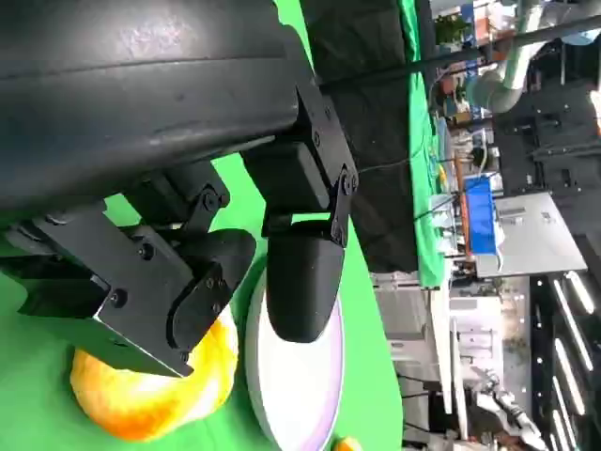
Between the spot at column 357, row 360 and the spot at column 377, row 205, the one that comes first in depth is the spot at column 357, row 360.
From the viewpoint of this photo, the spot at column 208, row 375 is 7.3in away.
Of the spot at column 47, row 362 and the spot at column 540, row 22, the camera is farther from the spot at column 540, row 22.
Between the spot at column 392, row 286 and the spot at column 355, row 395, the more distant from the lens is the spot at column 392, row 286.
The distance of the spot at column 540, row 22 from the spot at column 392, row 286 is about 50.0in.
